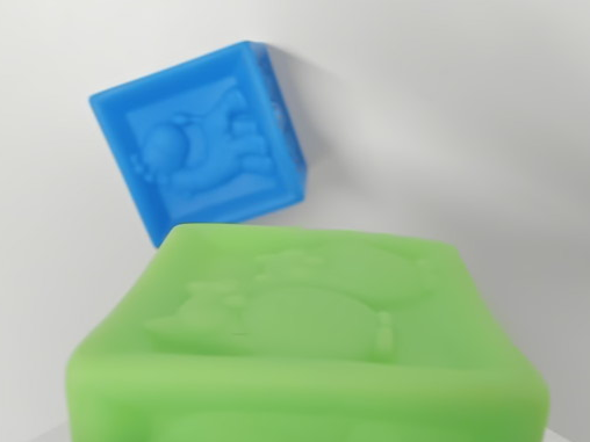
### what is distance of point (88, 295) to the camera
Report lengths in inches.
10.3 inches.

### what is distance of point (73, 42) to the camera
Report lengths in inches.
9.2 inches.

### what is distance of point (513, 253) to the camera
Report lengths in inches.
9.8 inches.

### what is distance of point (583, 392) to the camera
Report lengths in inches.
10.4 inches.

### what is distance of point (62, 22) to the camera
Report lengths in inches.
9.2 inches.

